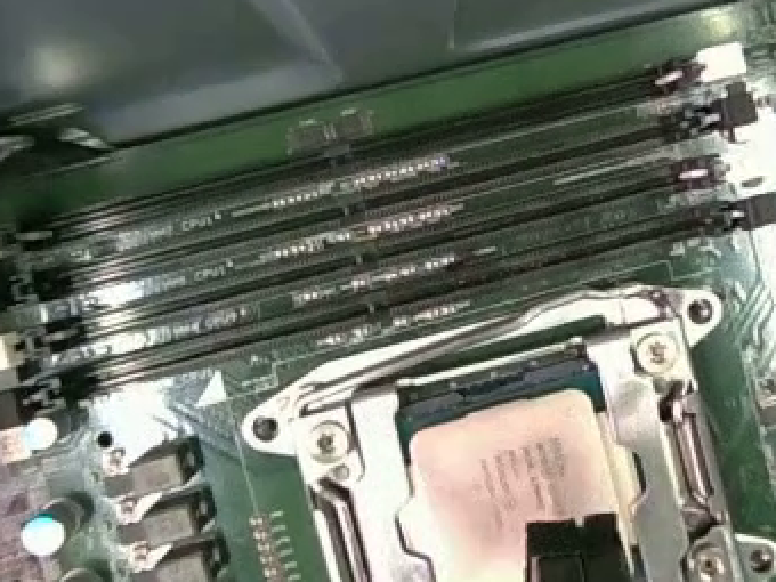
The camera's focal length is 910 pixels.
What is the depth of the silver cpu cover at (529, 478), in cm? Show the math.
True size ≈ 8.2 cm
Endpoints: (319, 528), (708, 436)
Size in the image = sqrt((708 - 319)^2 + (528 - 436)^2) = 400 px
Distance from the camera = focal length * true size / size in the image = 910 * 8.2 / 400 = 18.7 cm
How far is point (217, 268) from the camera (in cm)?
18.4
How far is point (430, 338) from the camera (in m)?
0.188
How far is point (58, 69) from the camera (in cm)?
13.1
